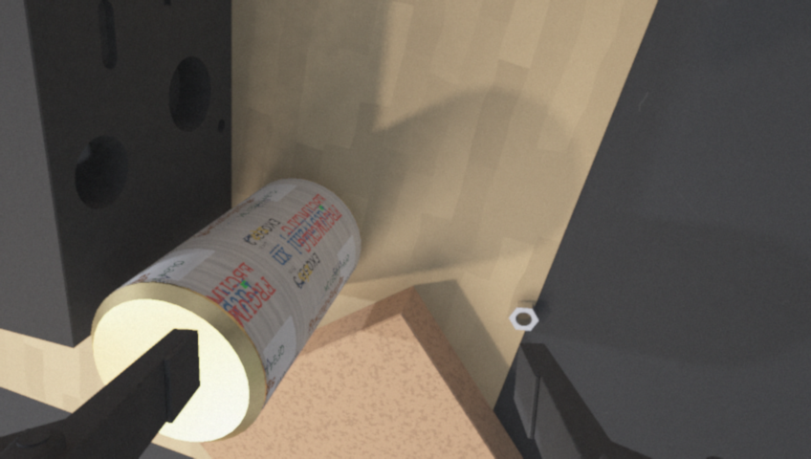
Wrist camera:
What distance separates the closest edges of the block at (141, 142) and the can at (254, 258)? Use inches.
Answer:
0.4
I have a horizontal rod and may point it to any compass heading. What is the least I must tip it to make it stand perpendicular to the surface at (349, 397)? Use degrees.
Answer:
90
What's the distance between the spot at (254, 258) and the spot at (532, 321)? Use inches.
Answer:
5.8
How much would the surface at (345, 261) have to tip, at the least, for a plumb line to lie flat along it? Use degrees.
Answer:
0
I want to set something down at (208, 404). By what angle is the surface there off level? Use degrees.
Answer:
0
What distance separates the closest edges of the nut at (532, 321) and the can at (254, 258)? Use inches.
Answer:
3.3
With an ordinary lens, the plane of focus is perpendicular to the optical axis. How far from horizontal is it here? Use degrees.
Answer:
26
